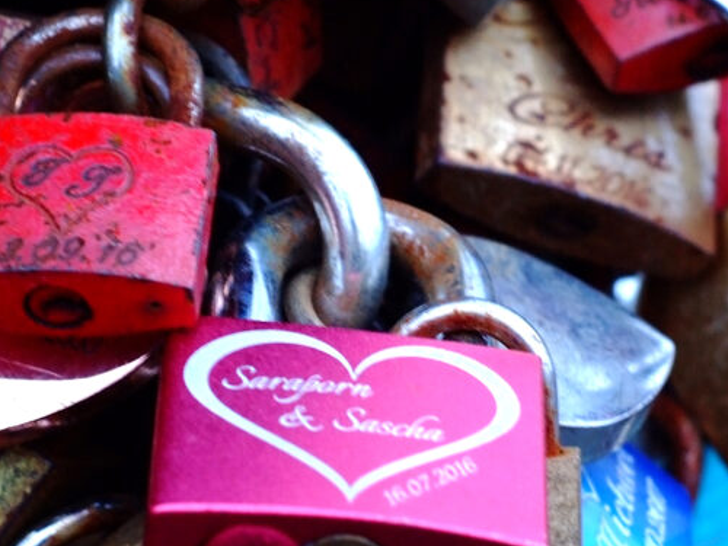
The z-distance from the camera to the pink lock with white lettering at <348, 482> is 20.0cm.
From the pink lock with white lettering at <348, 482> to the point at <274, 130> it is 4.5cm.
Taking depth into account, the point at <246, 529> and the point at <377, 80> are 10.0cm apart.
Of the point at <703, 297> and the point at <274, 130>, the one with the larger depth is the point at <703, 297>.
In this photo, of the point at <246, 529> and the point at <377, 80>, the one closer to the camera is the point at <246, 529>.
